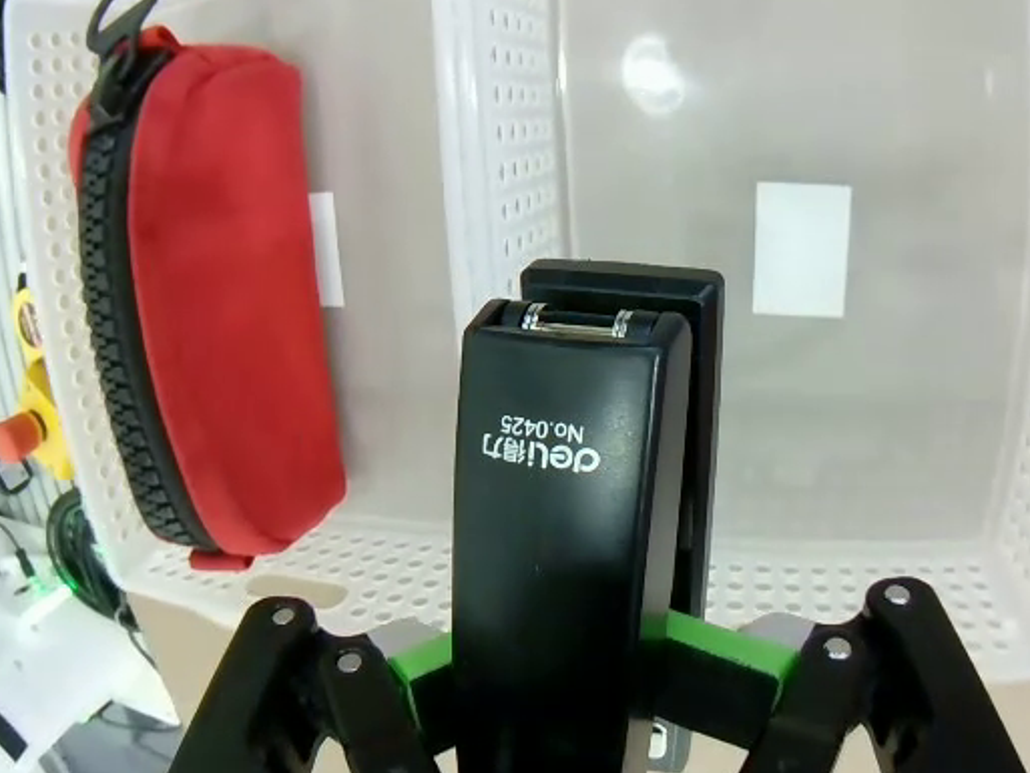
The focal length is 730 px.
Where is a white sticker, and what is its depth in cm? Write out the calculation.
Position in the image: (802, 219)
Edge pixels: (799, 317), (804, 184)
Size in pixels = √((804 − 799)² + (317 − 184)²) = 133 px
Actual size ≈ 5.0 cm
Depth = focal length × actual size / size in pixels = 730 × 5.0 / 133 = 27.4 cm
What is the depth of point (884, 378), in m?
0.271
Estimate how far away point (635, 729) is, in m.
0.095
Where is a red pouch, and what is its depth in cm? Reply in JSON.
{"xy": [199, 280], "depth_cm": 23.7}
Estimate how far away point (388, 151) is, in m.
0.283
